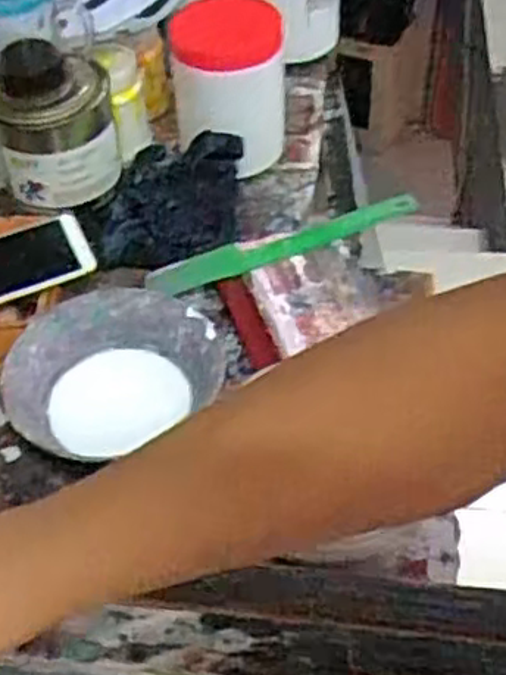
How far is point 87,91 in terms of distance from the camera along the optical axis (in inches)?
30.07

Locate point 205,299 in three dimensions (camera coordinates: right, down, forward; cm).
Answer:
(-4.0, -3.2, 77.8)

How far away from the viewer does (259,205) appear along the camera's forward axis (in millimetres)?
876

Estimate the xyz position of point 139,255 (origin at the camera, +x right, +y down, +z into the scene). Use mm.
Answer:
(-100, -73, 809)

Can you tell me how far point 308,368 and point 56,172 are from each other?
0.493 metres

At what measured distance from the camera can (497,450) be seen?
0.345m

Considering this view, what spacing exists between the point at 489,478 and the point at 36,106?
0.542m

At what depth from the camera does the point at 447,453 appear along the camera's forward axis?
344 mm

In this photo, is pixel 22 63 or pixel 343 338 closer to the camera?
pixel 343 338

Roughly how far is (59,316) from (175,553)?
39.7 centimetres

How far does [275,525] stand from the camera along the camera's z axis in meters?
0.344

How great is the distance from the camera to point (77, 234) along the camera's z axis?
751 millimetres

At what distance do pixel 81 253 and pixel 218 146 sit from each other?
0.599 ft

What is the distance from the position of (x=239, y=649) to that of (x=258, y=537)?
8.7cm

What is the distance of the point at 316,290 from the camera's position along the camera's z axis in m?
0.767

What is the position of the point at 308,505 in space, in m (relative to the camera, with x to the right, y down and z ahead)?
(0.020, 0.061, 0.343)

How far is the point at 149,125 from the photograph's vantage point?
0.948 m

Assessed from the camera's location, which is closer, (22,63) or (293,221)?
(22,63)

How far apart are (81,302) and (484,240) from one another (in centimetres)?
146.7

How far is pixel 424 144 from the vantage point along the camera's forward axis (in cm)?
273.2

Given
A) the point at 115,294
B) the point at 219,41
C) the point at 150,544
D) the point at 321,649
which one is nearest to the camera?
the point at 150,544

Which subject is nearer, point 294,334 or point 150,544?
point 150,544

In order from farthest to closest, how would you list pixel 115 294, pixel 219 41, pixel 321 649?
pixel 219 41 > pixel 115 294 > pixel 321 649
